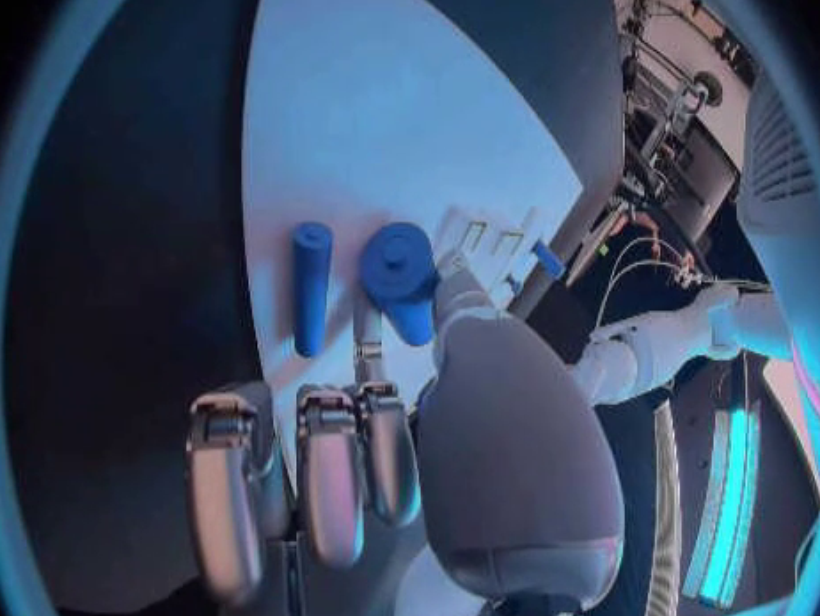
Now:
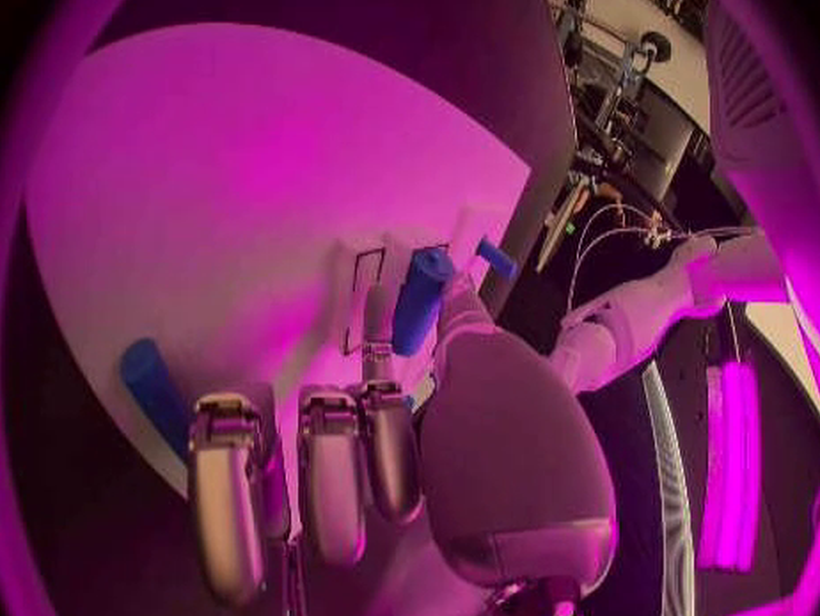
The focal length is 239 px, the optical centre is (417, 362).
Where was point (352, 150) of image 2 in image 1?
[482, 143]
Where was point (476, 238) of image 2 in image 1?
[535, 238]
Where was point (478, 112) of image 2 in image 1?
[558, 135]
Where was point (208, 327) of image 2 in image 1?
[354, 240]
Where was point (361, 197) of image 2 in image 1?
[477, 180]
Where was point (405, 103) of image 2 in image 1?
[519, 119]
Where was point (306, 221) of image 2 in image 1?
[442, 184]
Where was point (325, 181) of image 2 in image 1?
[462, 160]
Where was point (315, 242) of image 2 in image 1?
[442, 203]
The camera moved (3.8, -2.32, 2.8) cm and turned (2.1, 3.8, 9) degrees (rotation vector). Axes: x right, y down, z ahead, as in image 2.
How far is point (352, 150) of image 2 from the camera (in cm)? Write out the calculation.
Same point in image 1: (482, 143)
Lens distortion: too large to triangulate
Estimated depth ≈ 7.8 cm
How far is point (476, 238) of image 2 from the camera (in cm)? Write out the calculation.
Same point in image 1: (535, 238)
Lens distortion: too large to triangulate
Estimated depth ≈ 21.3 cm
